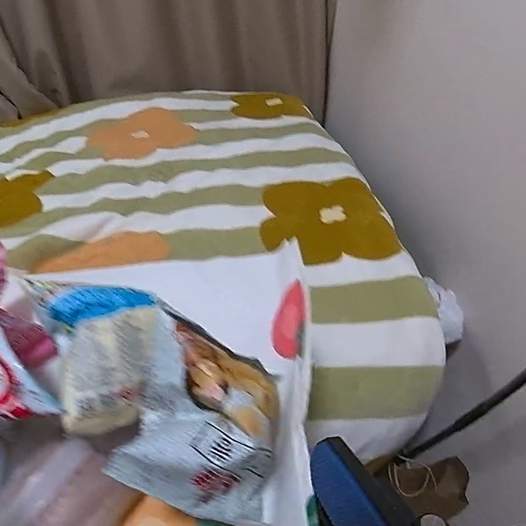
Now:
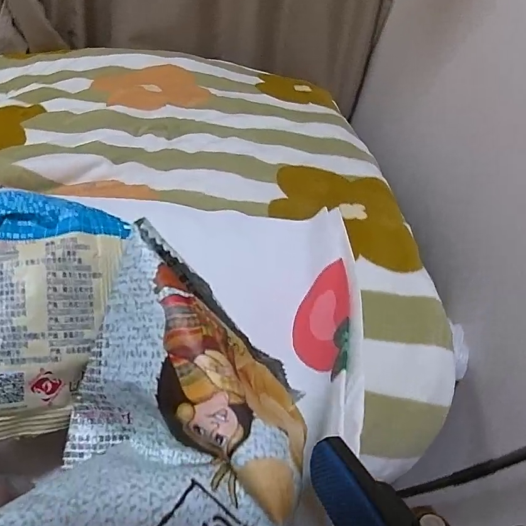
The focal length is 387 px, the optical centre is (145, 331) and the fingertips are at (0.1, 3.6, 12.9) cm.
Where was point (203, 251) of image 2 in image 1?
[204, 294]
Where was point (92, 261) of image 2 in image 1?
[138, 324]
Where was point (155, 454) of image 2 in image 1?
[188, 417]
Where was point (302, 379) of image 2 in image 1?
[277, 364]
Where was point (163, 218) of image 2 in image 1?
[174, 275]
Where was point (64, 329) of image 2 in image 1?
[130, 363]
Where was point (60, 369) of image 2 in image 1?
[132, 385]
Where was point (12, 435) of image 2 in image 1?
[111, 426]
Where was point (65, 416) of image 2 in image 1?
[138, 410]
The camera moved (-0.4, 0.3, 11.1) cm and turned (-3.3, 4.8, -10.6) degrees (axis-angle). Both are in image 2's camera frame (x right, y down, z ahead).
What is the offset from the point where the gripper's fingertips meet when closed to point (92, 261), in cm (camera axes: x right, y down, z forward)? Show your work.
Match in image 1: (138, 324)
Lens distortion: small
Corrected for the turn = (138, 324) rotated by (3.3, -4.8, 10.6) degrees = (109, 297)
Shift in y = 297 − 261 = 36 px
Pixels from centre = 297 − 331 = -34 px
Depth = (focal length × move down − pixels from centre × move ahead) / shift = (387 × 0.3 − (-34) × 11.1) / 36 = (116.1 − (-377.4)) / 36 = 493.5 / 36 = 13.7 cm
Right of the camera = (x − centre x) × depth / focal length = (92 − 145) × 13.7 / 387 = -1.9 cm
Down from the camera = (y − centre y) × depth / focal length = (261 − 331) × 13.7 / 387 = -2.5 cm
Offset = (right, down, depth) − fingertips = (-1.9, -2.5, 13.7) − (0.1, 3.6, 12.9) = (-2.0, -6.1, 0.8) cm
Between the fingers? no
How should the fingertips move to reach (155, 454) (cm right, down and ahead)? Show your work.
Match in image 1: (188, 417)
Lens distortion: small
Corrected for the turn = (188, 417) rotated by (3.3, -4.8, 10.6) degrees = (141, 397)
Shift in y = 397 − 454 = -57 px
Pixels from centre = 397 − 331 = 66 px
Depth = (focal length × move down − pixels from centre × move ahead) / shift = (387 × 0.3 − 66 × 11.1) / (-57) = (116.1 − 732.6) / (-57) = -616.5 / (-57) = 10.8 cm
Right of the camera ≈ 0.3 cm
Down from the camera ≈ 3.6 cm
Offset = (right, down, depth) − fingertips = (0.3, 3.6, 10.8) − (0.1, 3.6, 12.9) = (0.2, 0.0, -2.1) cm
Between the fingers? yes
